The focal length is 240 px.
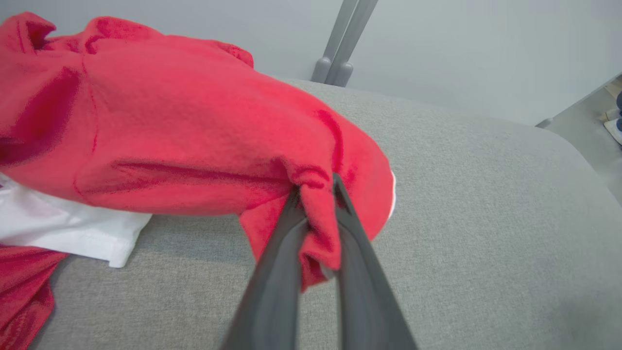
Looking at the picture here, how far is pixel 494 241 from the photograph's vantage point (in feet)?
0.95

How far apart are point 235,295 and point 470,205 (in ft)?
0.98

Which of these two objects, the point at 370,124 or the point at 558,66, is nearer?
the point at 370,124

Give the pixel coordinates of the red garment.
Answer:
(170,126)

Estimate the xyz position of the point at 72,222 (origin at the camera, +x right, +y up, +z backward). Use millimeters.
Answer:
(-161, -38, -154)

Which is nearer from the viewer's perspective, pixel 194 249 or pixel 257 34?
pixel 194 249

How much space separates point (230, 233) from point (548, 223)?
45.1 centimetres

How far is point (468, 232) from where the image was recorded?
284 mm

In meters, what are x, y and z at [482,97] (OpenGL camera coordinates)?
(0.604, 0.243, -0.820)

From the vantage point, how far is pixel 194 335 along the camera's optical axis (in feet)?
0.55

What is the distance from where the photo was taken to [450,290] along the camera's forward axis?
0.24 metres

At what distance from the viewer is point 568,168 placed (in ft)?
1.54

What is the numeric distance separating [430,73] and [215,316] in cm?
79.4

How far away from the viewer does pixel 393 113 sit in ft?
1.25

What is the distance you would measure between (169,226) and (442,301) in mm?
266

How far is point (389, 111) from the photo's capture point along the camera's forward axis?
1.250 ft

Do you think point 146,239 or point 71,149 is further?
point 146,239

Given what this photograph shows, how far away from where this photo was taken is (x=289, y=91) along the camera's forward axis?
0.385 ft
